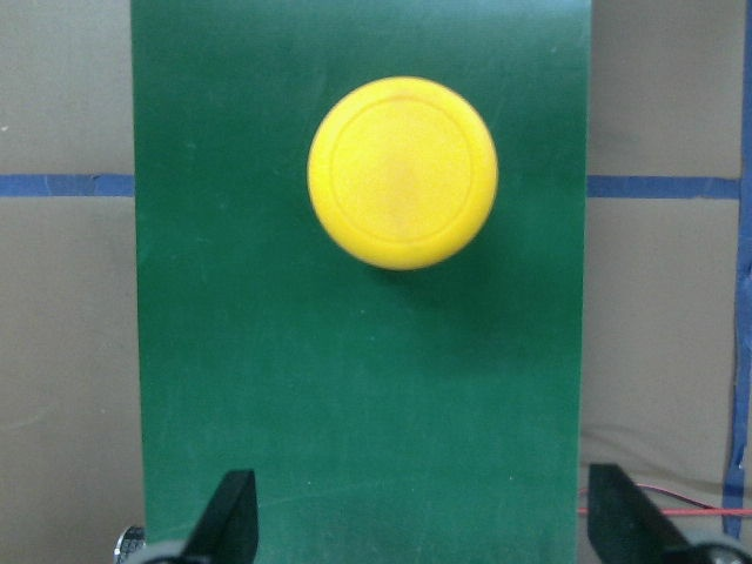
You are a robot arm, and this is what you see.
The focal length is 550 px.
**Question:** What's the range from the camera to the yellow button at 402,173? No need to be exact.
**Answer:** The yellow button at 402,173 is at a depth of 137 mm.

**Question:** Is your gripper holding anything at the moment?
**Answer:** No, nothing

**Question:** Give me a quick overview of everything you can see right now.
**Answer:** I'm looking down at a green rectangular panel with a round yellow object near its top, lying on a greyish-brown surface marked with blue tape. Two dark gripper fingers show at the bottom of my view. There are also thin red wires at the lower right and part of a shiny metallic object at the lower left.

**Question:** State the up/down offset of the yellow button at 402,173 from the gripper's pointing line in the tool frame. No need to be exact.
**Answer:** Measured in the wrist cam image, the yellow button at 402,173's vertical distance from the end effector's aim line is 87 mm up.

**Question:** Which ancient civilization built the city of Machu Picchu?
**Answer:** Machu Picchu was built by the Inca in the 15th century.

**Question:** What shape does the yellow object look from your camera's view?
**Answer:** Round, like a disc

